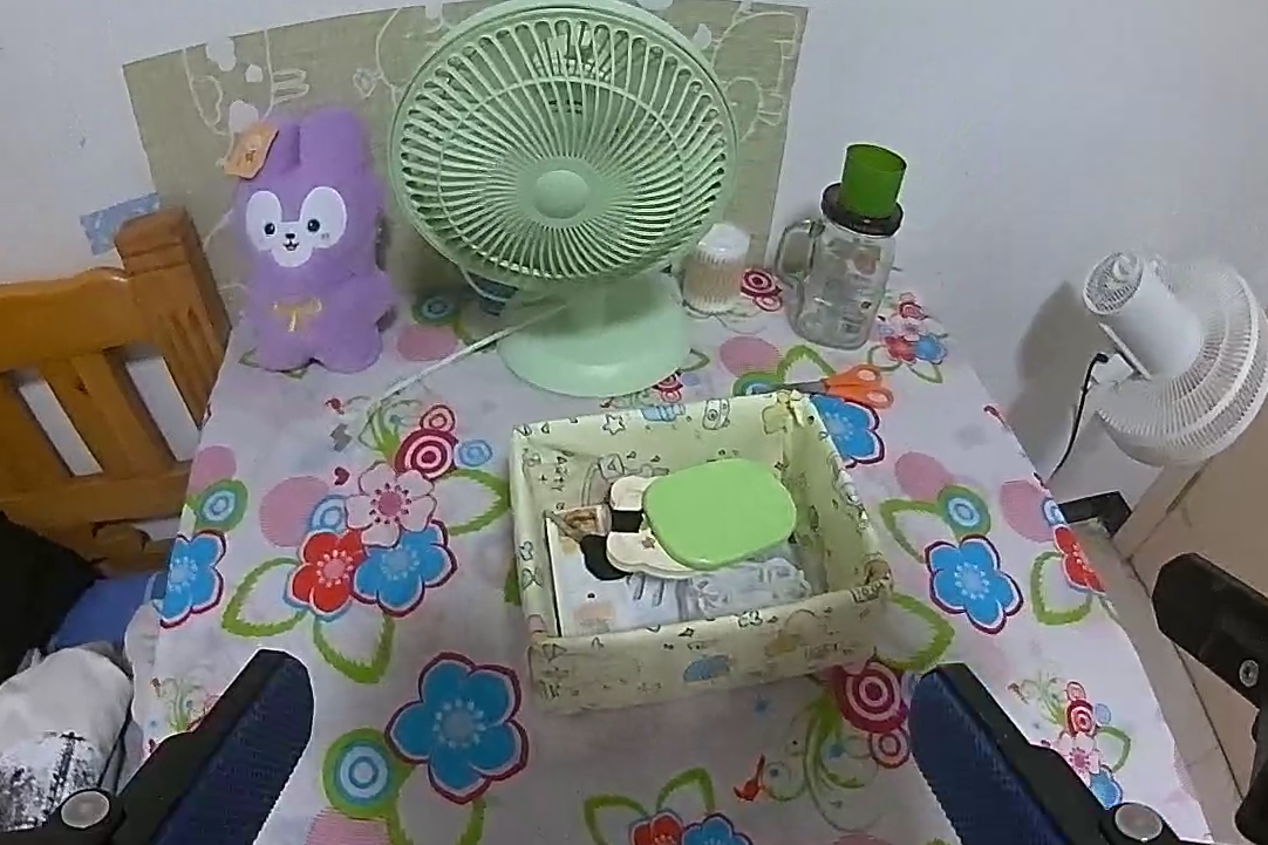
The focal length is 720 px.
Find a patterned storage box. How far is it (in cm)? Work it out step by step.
Location: (570, 461)
Edges: (683, 405), (718, 688)
Size in the image = √((718 - 683)² + (688 - 405)²) = 285 px
True size ≈ 17.3 cm
Distance = focal length · true size / size in the image = 720 · 17.3 / 285 = 43.7 cm
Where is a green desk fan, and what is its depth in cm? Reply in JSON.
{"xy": [563, 143], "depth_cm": 38.1}
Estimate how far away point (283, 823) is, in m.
0.350
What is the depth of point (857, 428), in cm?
57.5
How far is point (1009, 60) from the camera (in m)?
0.581
